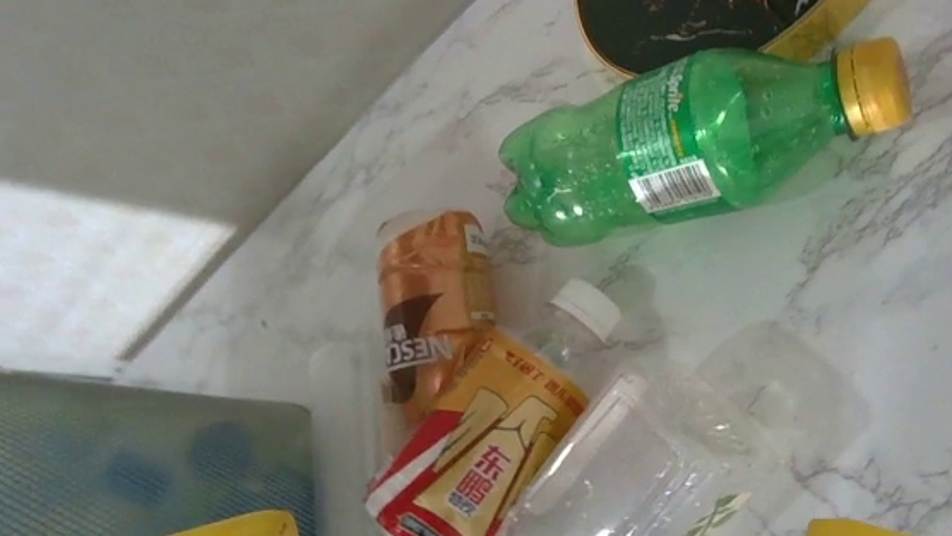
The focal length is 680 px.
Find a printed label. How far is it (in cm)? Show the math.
Location: (668, 170)
Edges: (647, 76), (677, 208)
Apparent size = √((677 - 647)² + (208 - 76)²) = 135 px
Real size ≈ 5.1 cm
Depth = focal length · real size / apparent size = 680 · 5.1 / 135 = 25.7 cm
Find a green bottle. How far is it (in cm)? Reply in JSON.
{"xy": [702, 136], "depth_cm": 23.5}
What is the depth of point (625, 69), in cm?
31.1
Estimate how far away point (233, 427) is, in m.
0.37
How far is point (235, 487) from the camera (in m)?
0.34
